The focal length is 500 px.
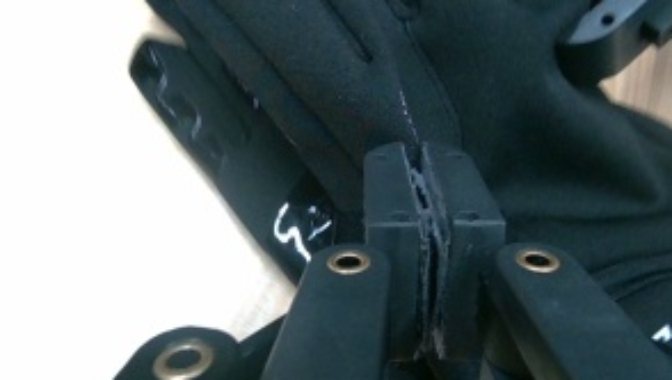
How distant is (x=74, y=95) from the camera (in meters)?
0.164

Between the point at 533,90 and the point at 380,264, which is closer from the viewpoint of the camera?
the point at 380,264

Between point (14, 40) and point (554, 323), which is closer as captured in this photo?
point (554, 323)

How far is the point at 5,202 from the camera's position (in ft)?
0.476

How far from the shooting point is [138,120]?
16.1cm

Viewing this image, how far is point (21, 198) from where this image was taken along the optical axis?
0.146 metres

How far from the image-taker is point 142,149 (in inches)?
6.15

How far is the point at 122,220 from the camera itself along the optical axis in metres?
0.144

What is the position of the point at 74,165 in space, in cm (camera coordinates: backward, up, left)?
(-15.2, 0.7, 7.6)

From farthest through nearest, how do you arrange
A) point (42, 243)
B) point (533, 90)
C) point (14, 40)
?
point (14, 40) → point (42, 243) → point (533, 90)

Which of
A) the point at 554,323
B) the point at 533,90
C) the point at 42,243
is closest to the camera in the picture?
the point at 554,323

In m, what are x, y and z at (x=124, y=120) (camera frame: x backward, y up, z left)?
(-0.161, 0.022, 0.066)

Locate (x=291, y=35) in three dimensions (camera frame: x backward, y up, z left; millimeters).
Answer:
(-112, 34, 10)

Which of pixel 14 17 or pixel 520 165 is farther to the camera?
pixel 14 17

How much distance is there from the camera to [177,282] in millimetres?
137

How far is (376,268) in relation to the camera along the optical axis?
0.072 meters

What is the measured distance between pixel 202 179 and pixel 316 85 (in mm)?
57

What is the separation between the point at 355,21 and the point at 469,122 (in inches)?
1.42

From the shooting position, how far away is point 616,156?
0.122 m

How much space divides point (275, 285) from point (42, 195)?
71 millimetres

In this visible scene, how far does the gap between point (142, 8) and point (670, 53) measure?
210 mm

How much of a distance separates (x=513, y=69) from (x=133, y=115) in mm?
116

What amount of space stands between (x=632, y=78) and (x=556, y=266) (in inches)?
6.11
